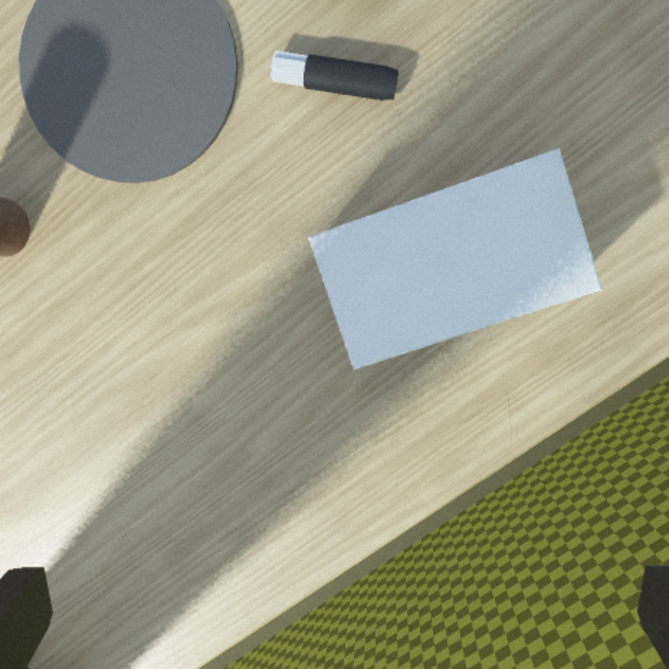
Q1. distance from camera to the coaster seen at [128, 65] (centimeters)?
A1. Somewhere near 28.6 cm.

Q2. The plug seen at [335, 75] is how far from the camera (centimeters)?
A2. I'd say 27.1 cm.

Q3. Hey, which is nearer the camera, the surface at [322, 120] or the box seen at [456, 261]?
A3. That's the box seen at [456, 261].

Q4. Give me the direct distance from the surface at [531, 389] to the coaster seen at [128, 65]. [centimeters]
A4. Estimated: 24.1 cm.

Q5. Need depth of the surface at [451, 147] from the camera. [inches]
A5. Maybe 11.2 in.

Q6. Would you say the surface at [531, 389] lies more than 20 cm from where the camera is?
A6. yep

